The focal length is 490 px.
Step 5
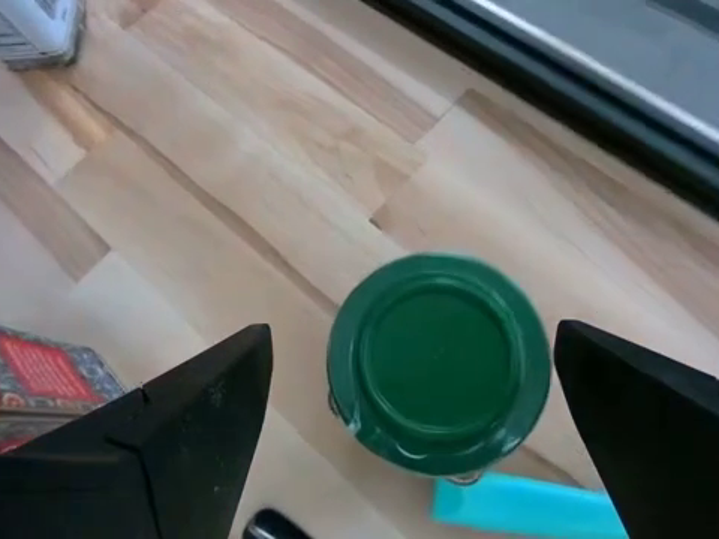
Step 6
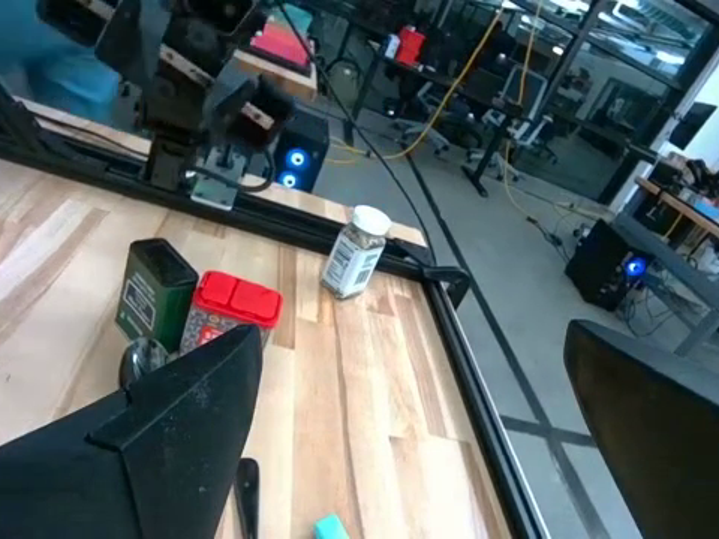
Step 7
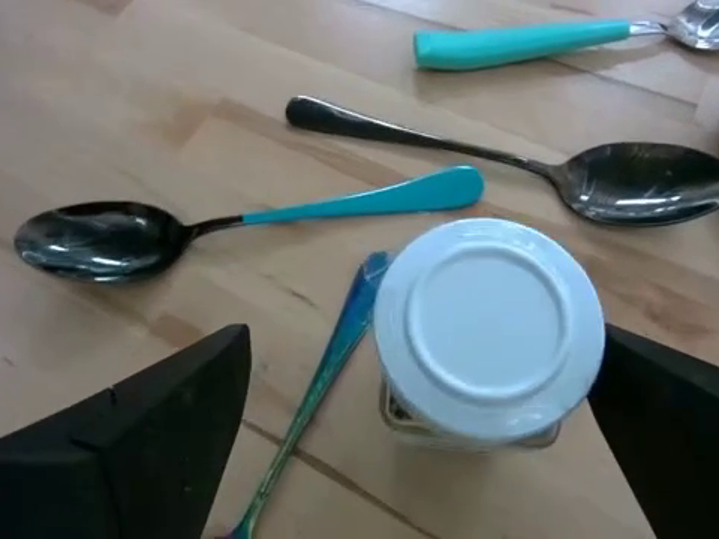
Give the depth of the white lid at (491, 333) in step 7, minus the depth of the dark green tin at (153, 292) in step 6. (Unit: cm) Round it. -28 cm
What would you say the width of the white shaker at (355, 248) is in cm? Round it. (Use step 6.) 5 cm
